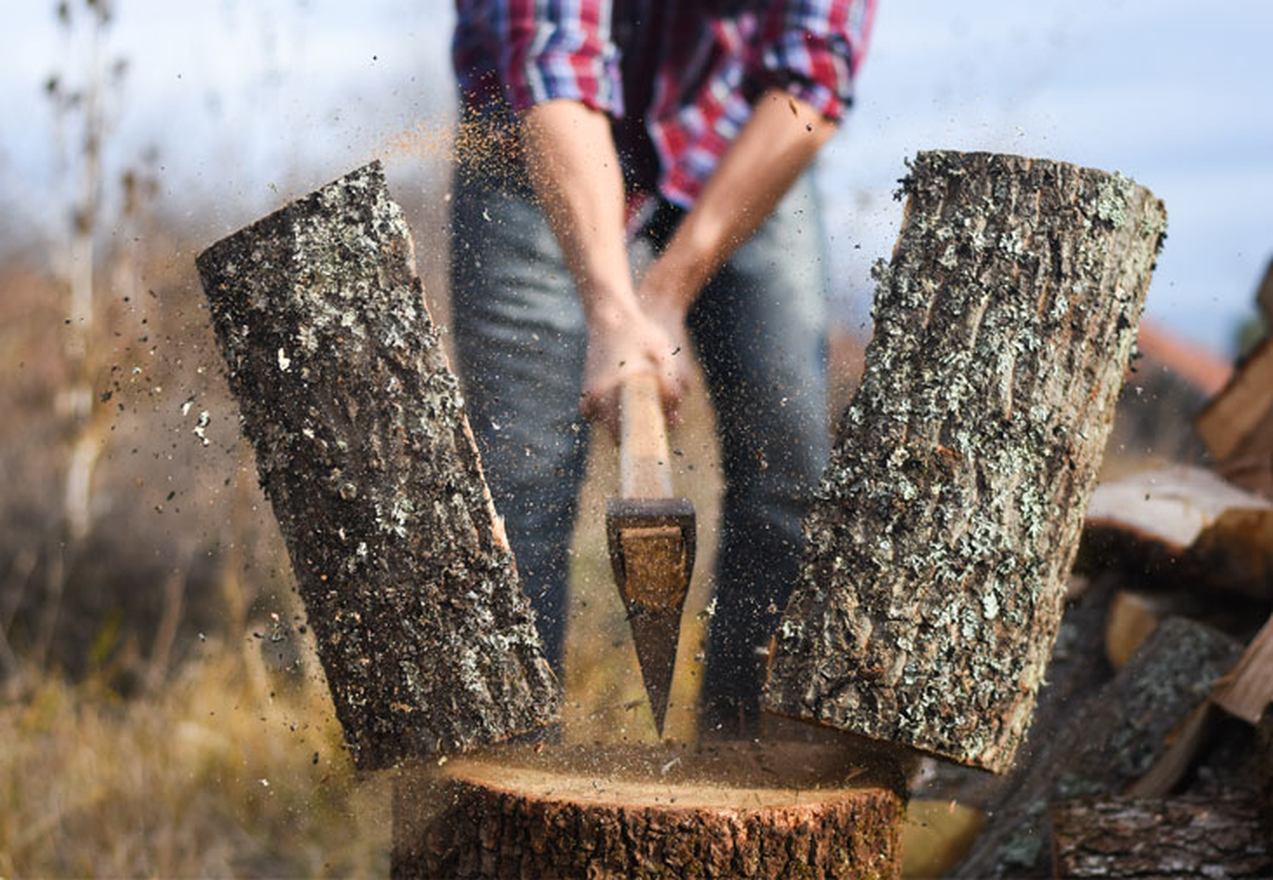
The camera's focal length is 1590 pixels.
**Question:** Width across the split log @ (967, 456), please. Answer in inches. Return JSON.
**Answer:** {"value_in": 7.0}

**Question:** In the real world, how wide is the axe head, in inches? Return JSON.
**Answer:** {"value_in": 2.1}

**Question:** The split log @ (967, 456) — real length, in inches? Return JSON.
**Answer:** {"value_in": 16.3}

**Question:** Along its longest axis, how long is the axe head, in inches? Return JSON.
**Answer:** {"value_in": 6.5}

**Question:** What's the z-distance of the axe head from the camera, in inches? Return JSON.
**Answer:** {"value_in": 44.0}

